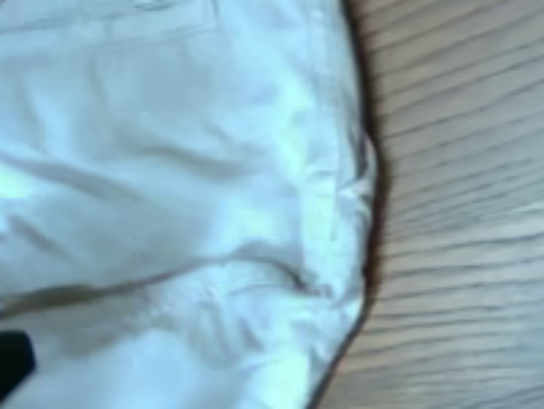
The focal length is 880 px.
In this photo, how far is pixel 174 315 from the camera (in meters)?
0.43

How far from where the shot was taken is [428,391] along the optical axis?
377mm

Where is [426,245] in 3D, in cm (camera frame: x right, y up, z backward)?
(6.8, -1.8, -38.1)

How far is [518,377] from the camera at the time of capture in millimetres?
361

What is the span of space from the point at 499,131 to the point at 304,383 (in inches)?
5.62

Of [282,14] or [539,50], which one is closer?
[539,50]

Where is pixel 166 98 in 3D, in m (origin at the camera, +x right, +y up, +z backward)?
(-0.050, 0.052, -0.440)

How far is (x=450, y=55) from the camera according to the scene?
14.94 inches

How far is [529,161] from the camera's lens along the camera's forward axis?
0.36m

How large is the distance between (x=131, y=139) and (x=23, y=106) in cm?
7.0

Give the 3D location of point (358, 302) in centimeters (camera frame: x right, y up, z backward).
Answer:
(4.0, -4.3, -39.2)

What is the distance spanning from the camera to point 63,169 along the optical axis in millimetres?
465

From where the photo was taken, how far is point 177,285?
17.03 inches

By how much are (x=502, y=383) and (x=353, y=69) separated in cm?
15.3

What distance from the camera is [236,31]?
42.4cm

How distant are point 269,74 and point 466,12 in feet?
0.32

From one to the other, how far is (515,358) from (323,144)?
0.418 feet

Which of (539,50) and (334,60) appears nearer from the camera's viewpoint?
(539,50)

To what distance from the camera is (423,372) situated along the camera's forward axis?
0.38 meters

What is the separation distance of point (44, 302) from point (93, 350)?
1.51 inches
